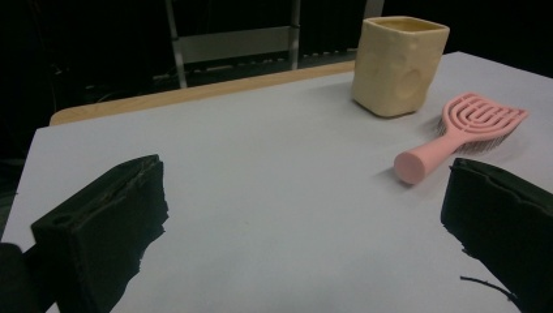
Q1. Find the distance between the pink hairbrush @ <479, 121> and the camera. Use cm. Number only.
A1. 31.6

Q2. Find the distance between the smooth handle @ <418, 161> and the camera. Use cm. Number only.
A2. 25.2

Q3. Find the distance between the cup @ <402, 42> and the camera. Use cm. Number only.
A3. 31.5

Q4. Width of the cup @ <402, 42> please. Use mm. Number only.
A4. 96

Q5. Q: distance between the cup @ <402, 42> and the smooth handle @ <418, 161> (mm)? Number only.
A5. 147

